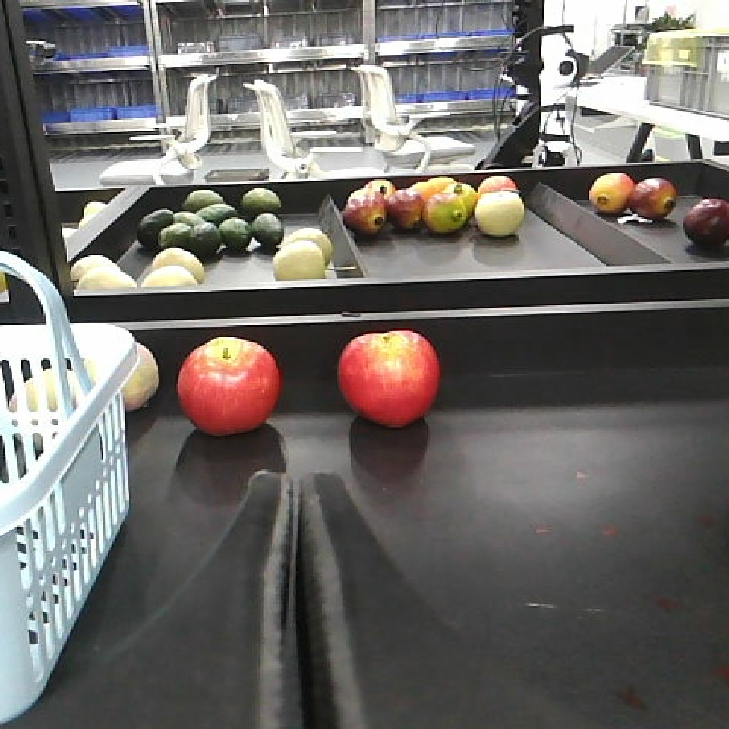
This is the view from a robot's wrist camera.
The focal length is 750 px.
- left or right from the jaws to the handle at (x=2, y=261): left
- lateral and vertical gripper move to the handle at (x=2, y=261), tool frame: left 15.6 centimeters, then down 3.6 centimeters
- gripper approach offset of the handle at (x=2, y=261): 30.2 centimeters
